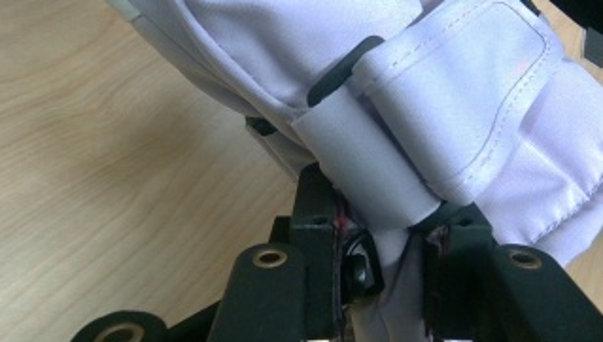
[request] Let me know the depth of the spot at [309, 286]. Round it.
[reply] About 8 cm.
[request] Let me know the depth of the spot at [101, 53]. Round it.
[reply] About 23 cm.
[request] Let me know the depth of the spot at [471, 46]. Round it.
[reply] About 8 cm.
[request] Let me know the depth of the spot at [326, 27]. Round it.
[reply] About 8 cm.
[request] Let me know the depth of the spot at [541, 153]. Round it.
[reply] About 10 cm.
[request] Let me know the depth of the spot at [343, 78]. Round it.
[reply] About 8 cm.
